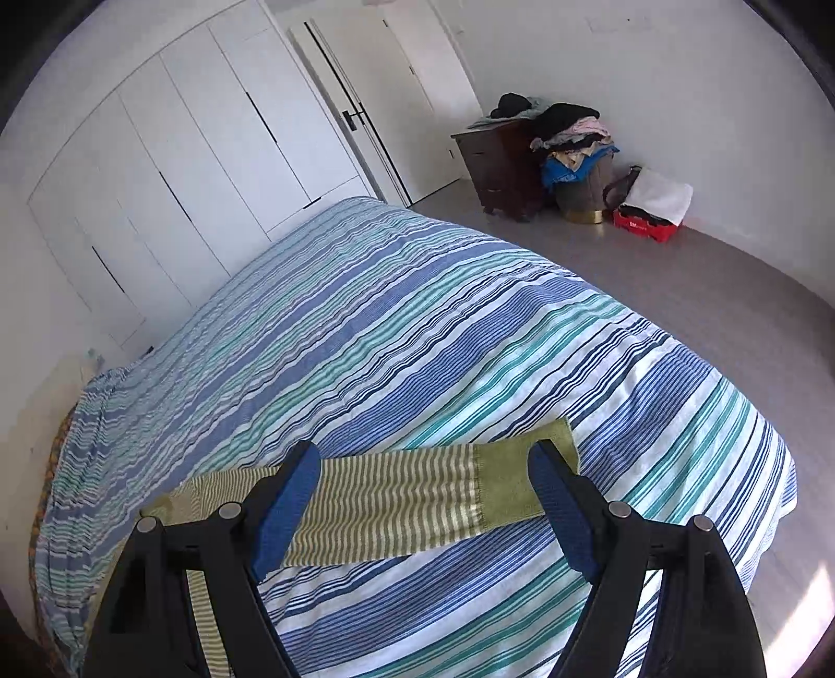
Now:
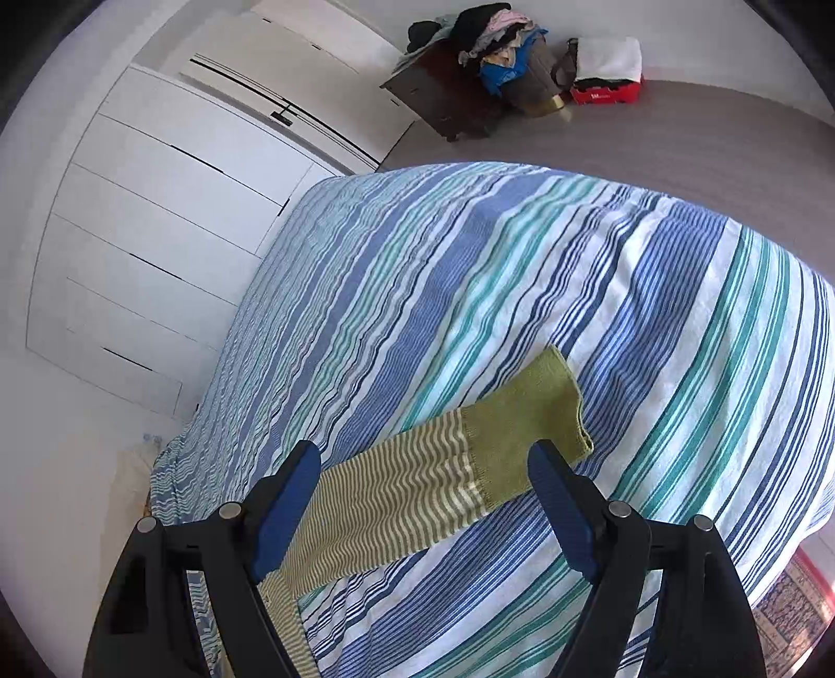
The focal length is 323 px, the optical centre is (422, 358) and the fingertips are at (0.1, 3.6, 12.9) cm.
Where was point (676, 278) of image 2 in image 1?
[665, 397]
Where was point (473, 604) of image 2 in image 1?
[447, 611]
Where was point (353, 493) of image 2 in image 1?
[333, 491]
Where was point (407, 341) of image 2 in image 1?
[429, 375]
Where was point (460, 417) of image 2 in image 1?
[471, 451]
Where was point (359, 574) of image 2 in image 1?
[317, 568]
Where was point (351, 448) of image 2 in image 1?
[342, 449]
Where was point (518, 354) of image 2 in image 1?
[533, 417]
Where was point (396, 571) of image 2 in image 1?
[366, 571]
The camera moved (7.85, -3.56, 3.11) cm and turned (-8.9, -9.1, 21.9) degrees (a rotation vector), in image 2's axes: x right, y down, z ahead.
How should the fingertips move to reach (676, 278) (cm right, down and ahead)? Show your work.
Match in image 1: (665, 397)
Lens distortion: too large to triangulate
Depth ~ 15.4 cm
Right of the camera ~ 16.2 cm
Down from the camera ~ -5.1 cm
Offset = (right, down, depth) - fingertips = (16.2, -5.1, 15.4) - (0.1, 3.6, 12.9) = (16.1, -8.7, 2.5) cm
If I closed now, would that point be between the fingertips? no
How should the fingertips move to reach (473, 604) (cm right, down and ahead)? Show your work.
Match in image 1: (447, 611)
Lens distortion: too large to triangulate
Depth ~ 17.4 cm
Right of the camera ~ 3.6 cm
Down from the camera ~ 17.1 cm
Offset = (right, down, depth) - fingertips = (3.6, 17.1, 17.4) - (0.1, 3.6, 12.9) = (3.5, 13.5, 4.5) cm
If I closed now, would that point be between the fingertips? no
